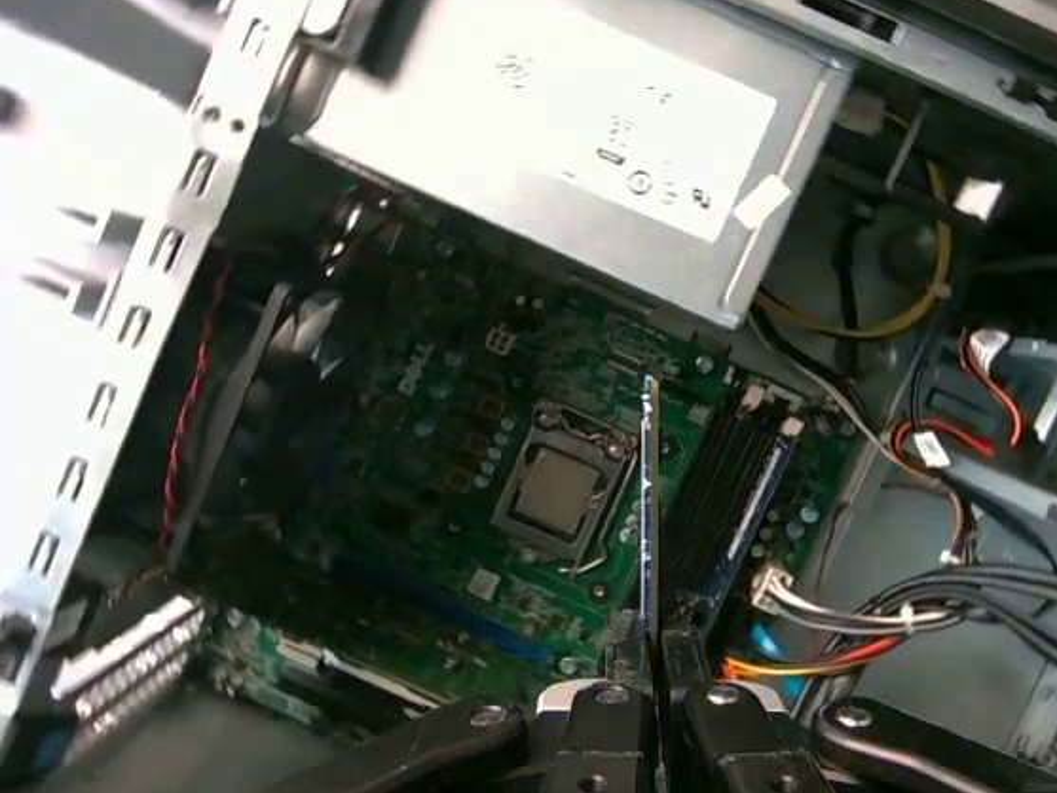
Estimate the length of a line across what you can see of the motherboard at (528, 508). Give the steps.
Real span ≈ 19.0 cm
Edges: (415, 708), (639, 314)
Span in pixels = √((639 − 415)² + (708 − 314)²) = 453 px
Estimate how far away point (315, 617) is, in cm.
30.2
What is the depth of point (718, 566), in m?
0.341
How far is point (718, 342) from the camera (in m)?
0.356
